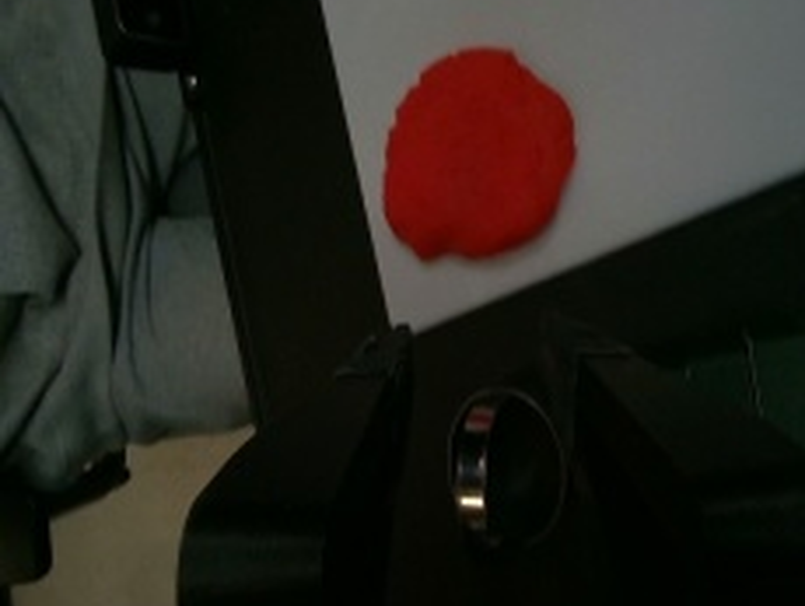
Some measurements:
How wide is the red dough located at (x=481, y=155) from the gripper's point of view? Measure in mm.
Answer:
Approximately 93 mm
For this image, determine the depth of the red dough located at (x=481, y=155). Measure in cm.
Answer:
Approximately 26.2 cm
